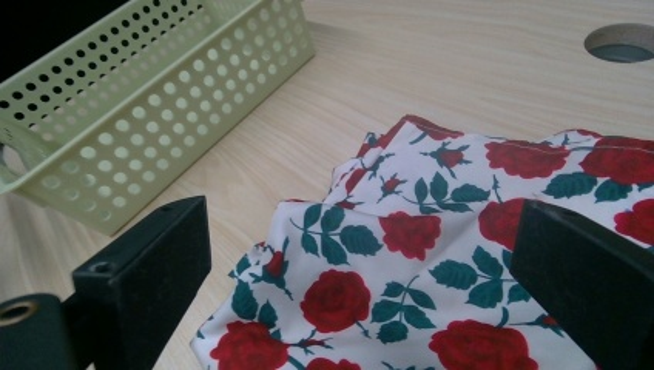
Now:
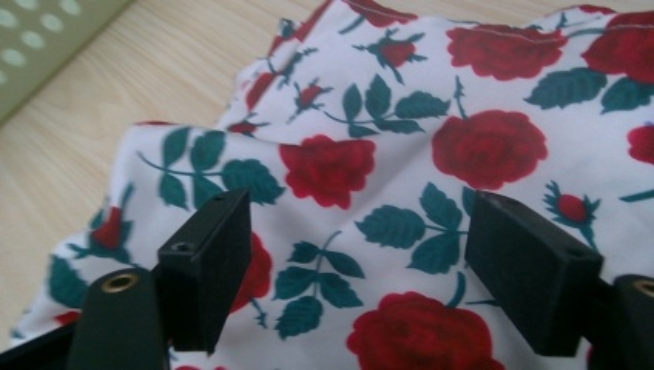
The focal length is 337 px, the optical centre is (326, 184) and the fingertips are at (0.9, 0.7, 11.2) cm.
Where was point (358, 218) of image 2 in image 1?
[430, 267]
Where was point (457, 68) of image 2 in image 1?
[493, 169]
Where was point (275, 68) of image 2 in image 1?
[366, 166]
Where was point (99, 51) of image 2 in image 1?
[226, 147]
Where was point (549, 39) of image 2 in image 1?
[557, 151]
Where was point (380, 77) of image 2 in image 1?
[439, 174]
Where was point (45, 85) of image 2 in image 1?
[187, 170]
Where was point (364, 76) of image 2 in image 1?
[428, 173]
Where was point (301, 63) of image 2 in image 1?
[384, 163]
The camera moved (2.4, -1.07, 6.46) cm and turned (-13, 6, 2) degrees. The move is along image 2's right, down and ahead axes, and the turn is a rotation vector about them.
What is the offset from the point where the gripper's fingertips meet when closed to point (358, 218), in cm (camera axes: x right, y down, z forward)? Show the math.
Same point in image 1: (430, 267)
Lens distortion: small
With the camera's turn undone = (430, 267) rotated by (13, -6, -2) degrees = (391, 185)
Shift in x = 391 - 358 = 33 px
Pixels from centre = 391 - 326 = 65 px
Depth = (focal length * move right - pixels from centre * move ahead) / shift = (337 * 2.4 - 65 * 6.46) / 33 = (808.8 - 419.9) / 33 = 388.9 / 33 = 11.8 cm
Right of the camera = (x - centre x) * depth / focal length = (358 - 326) * 11.8 / 337 = 1.1 cm
Down from the camera = (y - centre y) * depth / focal length = (218 - 184) * 11.8 / 337 = 1.2 cm
Offset = (right, down, depth) - fingertips = (1.1, 1.2, 11.8) - (0.9, 0.7, 11.2) = (0.2, 0.5, 0.6) cm
Between the fingers? yes
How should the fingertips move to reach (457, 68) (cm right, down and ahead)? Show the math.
Same point in image 1: (493, 169)
Lens distortion: small
With the camera's turn undone = (493, 169) rotated by (13, -6, -2) degrees = (454, 87)
Shift in y = 87 - 68 = 19 px
Pixels from centre = 87 - 184 = -97 px
Depth = (focal length * move down - pixels from centre * move ahead) / shift = (337 * (-1.07) - (-97) * 6.46) / 19 = (-360.59 - (-626.62)) / 19 = 266.03 / 19 = 14.0 cm
Right of the camera = (x - centre x) * depth / focal length = (457 - 326) * 14.0 / 337 = 5.4 cm
Down from the camera = (y - centre y) * depth / focal length = (68 - 184) * 14.0 / 337 = -4.8 cm
Offset = (right, down, depth) - fingertips = (5.4, -4.8, 14.0) - (0.9, 0.7, 11.2) = (4.5, -5.5, 2.8) cm
Between the fingers? no
